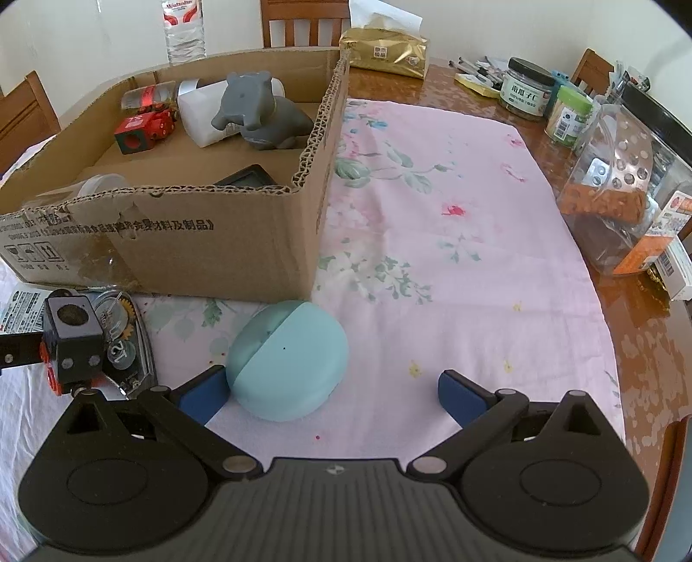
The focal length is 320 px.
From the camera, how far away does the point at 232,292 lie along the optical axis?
0.520ft

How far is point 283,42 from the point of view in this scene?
0.897 metres

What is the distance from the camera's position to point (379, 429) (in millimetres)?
138

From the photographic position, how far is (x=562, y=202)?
224 mm

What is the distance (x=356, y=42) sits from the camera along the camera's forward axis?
35.9 cm

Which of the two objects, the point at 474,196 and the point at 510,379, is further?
the point at 474,196

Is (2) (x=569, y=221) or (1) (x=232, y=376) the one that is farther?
(2) (x=569, y=221)

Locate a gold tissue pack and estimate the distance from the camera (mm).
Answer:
(384, 52), 360 mm

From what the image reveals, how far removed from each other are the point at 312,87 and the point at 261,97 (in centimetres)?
13.7

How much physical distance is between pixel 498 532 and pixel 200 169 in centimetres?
26.1

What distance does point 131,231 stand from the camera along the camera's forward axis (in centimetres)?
12.2

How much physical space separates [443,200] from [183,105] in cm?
23.6

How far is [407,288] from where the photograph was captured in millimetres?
180

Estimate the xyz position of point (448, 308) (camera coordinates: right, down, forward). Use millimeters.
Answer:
(64, 7, 173)

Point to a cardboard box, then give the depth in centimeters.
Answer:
[194, 241], 12.6 centimeters

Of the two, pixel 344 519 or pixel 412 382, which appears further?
pixel 412 382

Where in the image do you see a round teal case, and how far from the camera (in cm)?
(287,359), 12.3 cm

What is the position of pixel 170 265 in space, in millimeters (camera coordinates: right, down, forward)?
(-80, -15, 142)

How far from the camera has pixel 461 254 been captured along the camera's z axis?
0.640ft

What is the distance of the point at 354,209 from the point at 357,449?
15.2 cm
